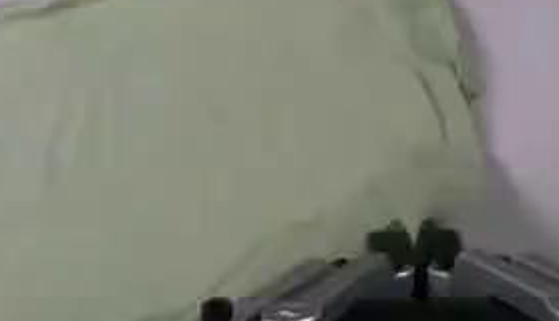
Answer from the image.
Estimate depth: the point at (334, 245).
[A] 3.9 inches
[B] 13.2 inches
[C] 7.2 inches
[B]
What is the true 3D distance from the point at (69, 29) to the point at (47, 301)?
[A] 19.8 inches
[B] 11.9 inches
[B]
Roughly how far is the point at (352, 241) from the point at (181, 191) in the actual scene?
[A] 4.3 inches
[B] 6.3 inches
[A]
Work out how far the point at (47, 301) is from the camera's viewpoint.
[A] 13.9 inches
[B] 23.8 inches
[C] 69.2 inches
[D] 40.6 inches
[A]
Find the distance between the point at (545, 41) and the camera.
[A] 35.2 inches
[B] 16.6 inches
[B]
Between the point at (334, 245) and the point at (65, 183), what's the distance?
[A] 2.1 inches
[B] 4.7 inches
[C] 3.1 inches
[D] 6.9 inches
[D]
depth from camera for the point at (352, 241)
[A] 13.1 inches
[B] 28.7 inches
[A]
